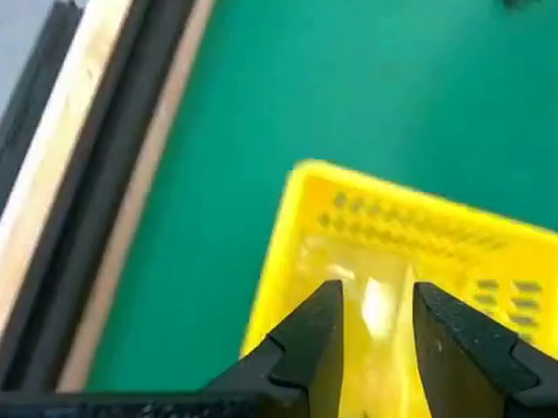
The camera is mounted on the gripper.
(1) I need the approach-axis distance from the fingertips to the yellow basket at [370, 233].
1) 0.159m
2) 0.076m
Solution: 2)
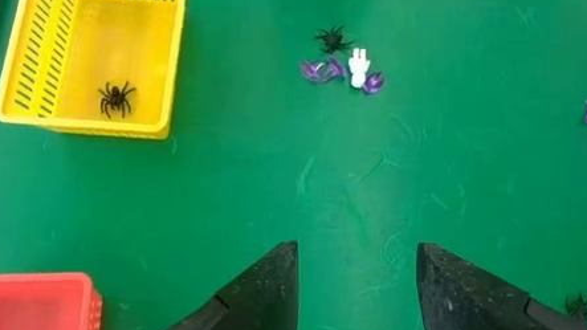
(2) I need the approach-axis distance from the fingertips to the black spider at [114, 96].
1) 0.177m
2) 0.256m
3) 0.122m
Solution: 2)
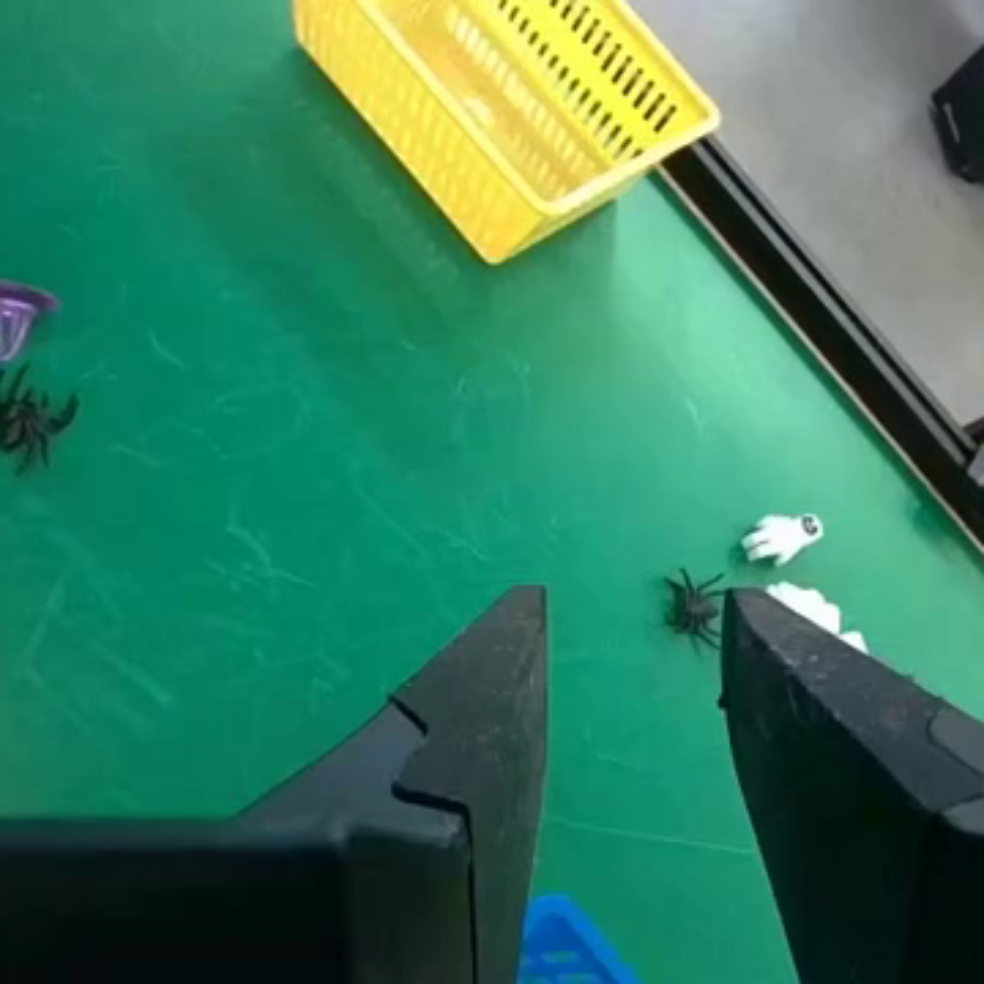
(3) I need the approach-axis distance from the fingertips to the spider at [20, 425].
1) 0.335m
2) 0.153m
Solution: 2)
